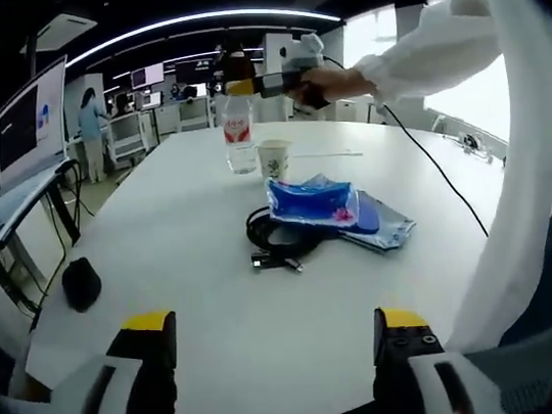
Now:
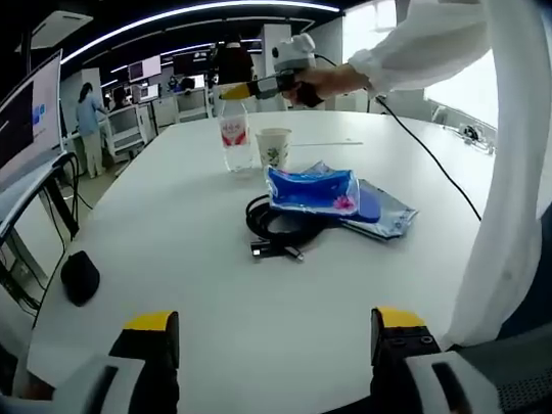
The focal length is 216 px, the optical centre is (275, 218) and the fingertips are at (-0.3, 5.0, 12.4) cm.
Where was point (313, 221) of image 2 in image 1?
[312, 233]
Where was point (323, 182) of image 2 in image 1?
[323, 194]
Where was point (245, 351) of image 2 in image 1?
[244, 360]
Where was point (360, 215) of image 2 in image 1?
[359, 226]
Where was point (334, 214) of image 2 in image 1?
[333, 226]
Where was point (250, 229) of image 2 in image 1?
[251, 240]
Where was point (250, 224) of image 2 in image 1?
[251, 235]
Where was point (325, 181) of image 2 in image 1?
[325, 193]
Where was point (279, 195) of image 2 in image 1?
[279, 207]
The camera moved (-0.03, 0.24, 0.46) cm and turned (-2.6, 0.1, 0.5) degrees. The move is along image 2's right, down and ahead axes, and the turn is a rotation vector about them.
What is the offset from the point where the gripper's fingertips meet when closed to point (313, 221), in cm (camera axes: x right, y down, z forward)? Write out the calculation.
Same point in image 1: (312, 233)
Lens distortion: small
Corrected for the turn = (312, 233) rotated by (2.6, -0.1, -0.5) degrees = (312, 223)
Disparity in y = 223 − 221 = 2 px, too small to triangulate
Depth by eye ≈ 29.2 cm
Right of the camera = (x − centre x) × depth / focal length = (313 − 275) × 29.2 / 216 = 5.1 cm
Down from the camera = (y − centre y) × depth / focal length = (221 − 218) × 29.2 / 216 = 0.4 cm
Offset = (right, down, depth) − fingertips = (5.1, 0.4, 29.2) − (-0.3, 5.0, 12.4) = (5.4, -4.6, 16.8) cm
Is that point where the fingertips would close? no
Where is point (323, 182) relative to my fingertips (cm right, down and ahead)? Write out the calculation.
Same point in image 1: (323, 194)
Lens distortion: small
Corrected for the turn = (323, 194) rotated by (2.6, -0.1, -0.5) degrees = (323, 184)
Disparity in y = 184 − 182 = 2 px, too small to triangulate
Depth by eye ≈ 31.1 cm
Right of the camera ≈ 7.2 cm
Down from the camera ≈ -5.3 cm
Offset = (right, down, depth) − fingertips = (7.2, -5.3, 31.1) − (-0.3, 5.0, 12.4) = (7.5, -10.3, 18.7) cm
Is that point where the fingertips would close? no
